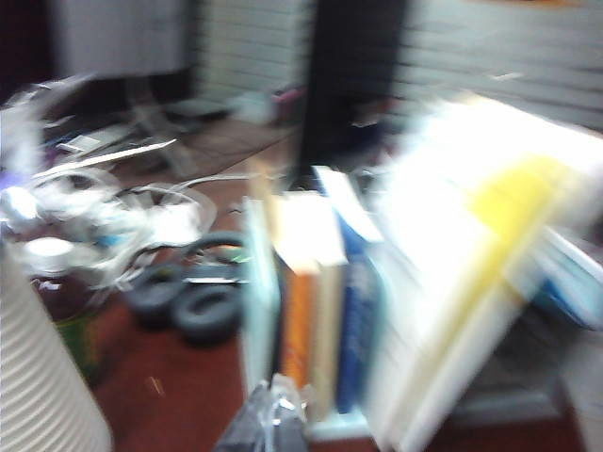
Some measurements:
Where in the image can you see a blue book? -> (357, 320)
How far away does point (146, 382) sit from the point where this was shot in centimeters? -> ~49.3 centimetres
Would point (72, 413) be more than 17 centimetres from the camera in this shot? (Y/N) -> Y
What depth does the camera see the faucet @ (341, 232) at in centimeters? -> I can't find the faucet in this picture.
